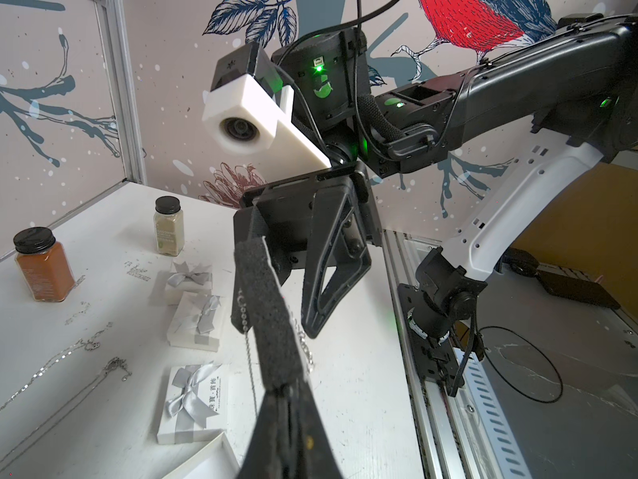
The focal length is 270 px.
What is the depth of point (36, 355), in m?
0.355
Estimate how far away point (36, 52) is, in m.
0.491
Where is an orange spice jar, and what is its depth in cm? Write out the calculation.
Pixel: (41, 260)
Edge pixels: (27, 229), (61, 300)
Apparent size = √((61 - 27)² + (300 - 229)²) = 79 px
Actual size ≈ 11.2 cm
Depth = focal length × actual size / apparent size = 270 × 11.2 / 79 = 38.3 cm
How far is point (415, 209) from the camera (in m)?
0.725
